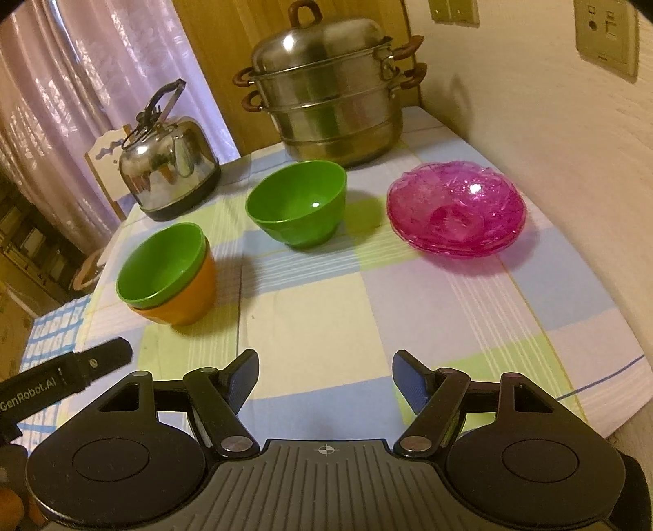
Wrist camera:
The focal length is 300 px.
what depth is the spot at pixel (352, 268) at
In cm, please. 39.7 cm
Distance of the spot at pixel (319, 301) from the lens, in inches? 14.9 in
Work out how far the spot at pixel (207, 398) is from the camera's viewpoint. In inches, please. 3.0 in
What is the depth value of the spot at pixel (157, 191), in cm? 57.9 cm
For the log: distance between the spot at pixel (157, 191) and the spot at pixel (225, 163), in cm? 23.5 cm
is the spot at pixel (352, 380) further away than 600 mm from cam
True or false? false
